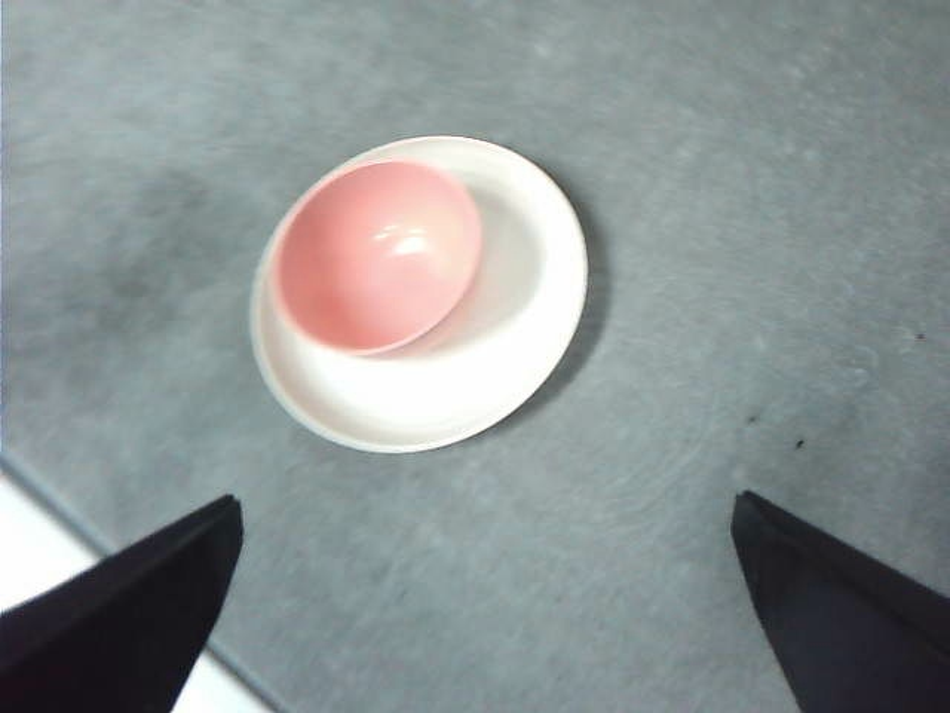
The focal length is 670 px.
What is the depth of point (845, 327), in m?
0.346
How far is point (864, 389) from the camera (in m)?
0.333
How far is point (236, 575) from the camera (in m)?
0.371
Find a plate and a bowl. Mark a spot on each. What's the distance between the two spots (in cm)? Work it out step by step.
Plate: at (426, 394), depth ~ 37.8 cm
Bowl: at (377, 245), depth ~ 40.8 cm
Offset in the image plane ~ 9.5 cm
Depth offset = 40.8 - 37.8 = 3.0 cm
Straight-line distance = sqrt(offset in the image plane**2 + depth offset**2) = sqrt(9.5**2 + 3.0**2) = 10.0 cm
